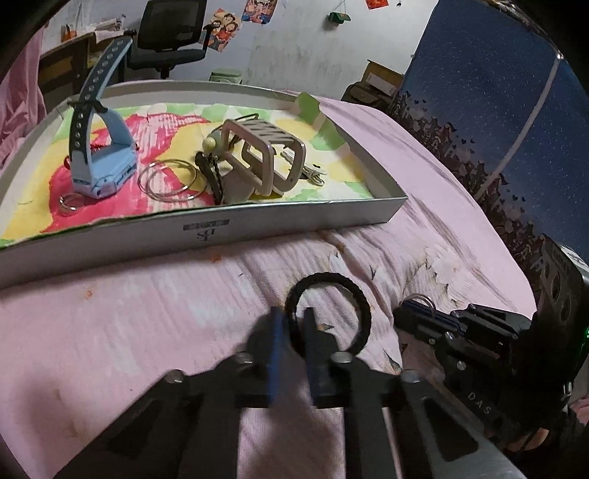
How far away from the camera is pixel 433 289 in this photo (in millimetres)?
161

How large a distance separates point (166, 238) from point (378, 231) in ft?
0.52

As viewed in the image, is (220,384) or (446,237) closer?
(220,384)

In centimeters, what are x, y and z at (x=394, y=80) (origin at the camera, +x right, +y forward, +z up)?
(67.4, 101.5, 114.5)

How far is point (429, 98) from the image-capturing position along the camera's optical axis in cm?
80.8

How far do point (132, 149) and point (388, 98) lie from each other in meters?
1.54

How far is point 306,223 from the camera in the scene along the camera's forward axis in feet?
0.46

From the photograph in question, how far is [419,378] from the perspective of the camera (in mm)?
60

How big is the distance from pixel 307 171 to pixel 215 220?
0.12m

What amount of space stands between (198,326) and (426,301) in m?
0.15

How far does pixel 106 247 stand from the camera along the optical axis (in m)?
0.08

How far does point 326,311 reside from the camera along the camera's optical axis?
12.0 centimetres

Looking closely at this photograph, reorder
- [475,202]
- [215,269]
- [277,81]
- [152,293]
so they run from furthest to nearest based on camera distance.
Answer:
1. [277,81]
2. [475,202]
3. [215,269]
4. [152,293]

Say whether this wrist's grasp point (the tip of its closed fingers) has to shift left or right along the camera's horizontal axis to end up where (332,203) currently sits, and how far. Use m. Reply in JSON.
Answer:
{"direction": "right", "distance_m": 0.025}

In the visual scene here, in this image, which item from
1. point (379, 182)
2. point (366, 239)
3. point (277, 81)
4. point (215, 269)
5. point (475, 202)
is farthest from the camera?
point (277, 81)

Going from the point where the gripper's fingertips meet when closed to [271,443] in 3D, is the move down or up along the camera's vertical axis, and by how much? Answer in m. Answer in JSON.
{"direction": "down", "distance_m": 0.040}

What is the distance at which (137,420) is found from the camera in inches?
1.65

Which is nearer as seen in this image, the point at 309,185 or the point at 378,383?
the point at 378,383

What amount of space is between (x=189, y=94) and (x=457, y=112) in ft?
3.86

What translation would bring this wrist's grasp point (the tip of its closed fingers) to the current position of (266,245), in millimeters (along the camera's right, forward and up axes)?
(-14, 2, 41)

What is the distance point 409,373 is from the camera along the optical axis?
6.3 centimetres

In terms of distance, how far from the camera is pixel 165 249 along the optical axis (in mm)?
101

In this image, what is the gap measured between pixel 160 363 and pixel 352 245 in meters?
0.14

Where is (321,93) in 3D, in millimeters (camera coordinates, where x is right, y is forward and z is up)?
(324, 1939, 1740)

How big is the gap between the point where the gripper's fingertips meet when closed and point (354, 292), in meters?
0.04

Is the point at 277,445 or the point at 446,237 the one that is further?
the point at 446,237

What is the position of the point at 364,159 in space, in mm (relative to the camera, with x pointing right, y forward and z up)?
(81, 221, 106)
